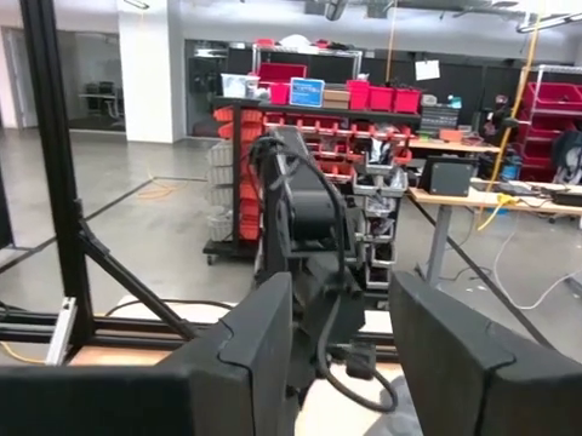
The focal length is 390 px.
(1) Estimate depth: the spot at pixel 480,304. No need to be exact.
Solution: 2.8 m.
(2) Estimate depth: the spot at pixel 346,23. No need to be exact.
Solution: 5.4 m.
(3) Estimate depth: the spot at pixel 205,82. No need to be exact.
Solution: 5.9 m.
(4) Estimate depth: the spot at pixel 518,258. No need to be exact.
Solution: 3.6 m.
(5) Estimate depth: the spot at pixel 502,101. No need to be exact.
Solution: 5.2 m.
(6) Estimate depth: the spot at pixel 401,132. No need to be exact.
Solution: 2.4 m.
